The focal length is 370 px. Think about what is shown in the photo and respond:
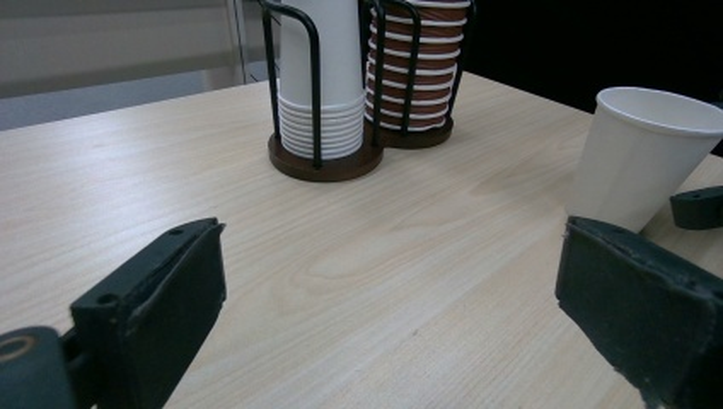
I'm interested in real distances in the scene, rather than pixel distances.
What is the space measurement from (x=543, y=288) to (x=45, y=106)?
1.667 meters

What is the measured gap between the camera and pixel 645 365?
68mm

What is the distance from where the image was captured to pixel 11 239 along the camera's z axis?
0.780 ft

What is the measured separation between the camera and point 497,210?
0.960 feet

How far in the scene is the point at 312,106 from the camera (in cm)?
27.6

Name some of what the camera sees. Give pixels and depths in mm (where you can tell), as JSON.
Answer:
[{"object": "black wire holder", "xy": [324, 162]}, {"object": "cup", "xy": [640, 157], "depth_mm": 230}]

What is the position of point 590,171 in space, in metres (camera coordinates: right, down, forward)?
(0.162, -0.024, 0.259)

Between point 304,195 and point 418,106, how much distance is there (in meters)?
0.142

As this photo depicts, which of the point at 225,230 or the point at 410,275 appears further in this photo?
the point at 225,230

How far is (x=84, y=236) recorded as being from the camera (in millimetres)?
244

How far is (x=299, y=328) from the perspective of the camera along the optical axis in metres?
0.198

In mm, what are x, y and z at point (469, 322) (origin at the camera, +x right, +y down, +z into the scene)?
(61, 66, 206)

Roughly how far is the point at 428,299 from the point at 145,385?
176 millimetres

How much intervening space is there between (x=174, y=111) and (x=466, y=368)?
391 mm

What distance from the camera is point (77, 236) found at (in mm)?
243

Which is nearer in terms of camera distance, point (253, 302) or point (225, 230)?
point (253, 302)

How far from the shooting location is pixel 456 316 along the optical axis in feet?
0.689

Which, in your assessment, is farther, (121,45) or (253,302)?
(121,45)
